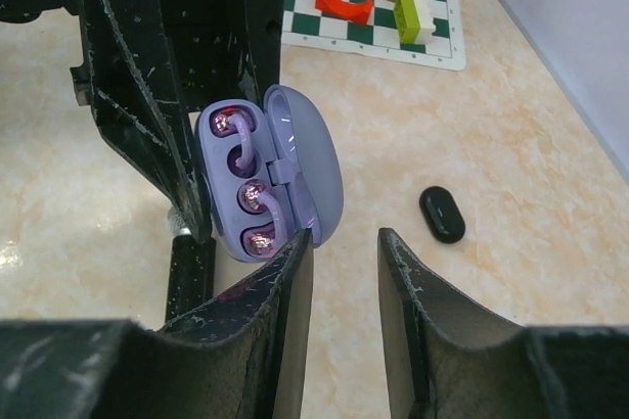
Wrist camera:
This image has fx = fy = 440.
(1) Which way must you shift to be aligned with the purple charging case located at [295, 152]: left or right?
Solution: Left, I think.
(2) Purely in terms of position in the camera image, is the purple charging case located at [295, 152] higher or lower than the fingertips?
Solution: In the camera image, the purple charging case located at [295, 152] appears higher than the fingertips.
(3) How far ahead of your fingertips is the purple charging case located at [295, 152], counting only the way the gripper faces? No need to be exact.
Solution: 3 cm from the fingertips.
